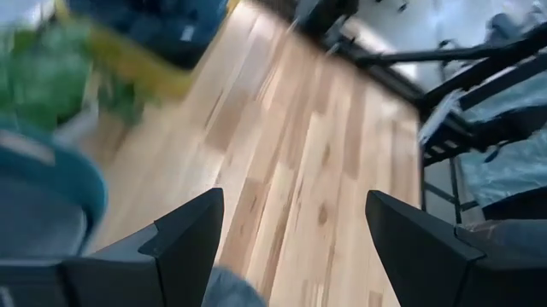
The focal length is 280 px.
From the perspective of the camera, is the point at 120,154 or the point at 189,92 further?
the point at 189,92

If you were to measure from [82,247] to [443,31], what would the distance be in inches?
167.65

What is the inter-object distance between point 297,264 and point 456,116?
717 mm

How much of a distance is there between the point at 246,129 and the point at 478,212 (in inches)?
101.43

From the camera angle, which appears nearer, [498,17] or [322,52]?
[322,52]

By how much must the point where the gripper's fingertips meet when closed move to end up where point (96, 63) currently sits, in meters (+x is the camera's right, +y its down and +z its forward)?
(-0.202, -0.118, 0.184)

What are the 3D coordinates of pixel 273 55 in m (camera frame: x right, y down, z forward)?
(-0.003, -0.211, 0.575)

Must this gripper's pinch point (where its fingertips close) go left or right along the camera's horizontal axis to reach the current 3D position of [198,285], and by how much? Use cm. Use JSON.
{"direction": "left", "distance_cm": 3.2}

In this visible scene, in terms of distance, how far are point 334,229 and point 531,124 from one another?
661 mm

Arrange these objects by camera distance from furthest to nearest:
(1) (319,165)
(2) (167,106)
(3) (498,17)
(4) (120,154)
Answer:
(3) (498,17), (1) (319,165), (2) (167,106), (4) (120,154)

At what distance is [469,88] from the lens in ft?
2.207

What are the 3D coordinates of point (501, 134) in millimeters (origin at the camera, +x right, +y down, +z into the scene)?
(653, -63, 792)

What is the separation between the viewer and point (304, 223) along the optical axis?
463 mm

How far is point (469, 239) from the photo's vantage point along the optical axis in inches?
2.68

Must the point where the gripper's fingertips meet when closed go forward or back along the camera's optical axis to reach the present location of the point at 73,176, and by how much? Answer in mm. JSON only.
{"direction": "forward", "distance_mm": 159}

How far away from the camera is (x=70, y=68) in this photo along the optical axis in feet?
0.819

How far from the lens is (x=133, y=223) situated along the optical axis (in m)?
0.344

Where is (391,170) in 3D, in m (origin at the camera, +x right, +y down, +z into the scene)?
(0.263, 0.034, 0.624)

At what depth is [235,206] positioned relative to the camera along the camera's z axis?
1.363 ft

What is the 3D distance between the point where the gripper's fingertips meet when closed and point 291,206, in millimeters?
359

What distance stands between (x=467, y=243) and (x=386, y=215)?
0.092 feet

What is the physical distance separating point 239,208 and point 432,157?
0.752 m

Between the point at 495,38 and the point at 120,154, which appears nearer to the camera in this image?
the point at 120,154

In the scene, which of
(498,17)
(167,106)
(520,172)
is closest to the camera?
(167,106)

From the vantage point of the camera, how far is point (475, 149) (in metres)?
0.863

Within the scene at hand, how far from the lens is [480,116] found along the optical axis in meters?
2.564

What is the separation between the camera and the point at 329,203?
1.656 feet
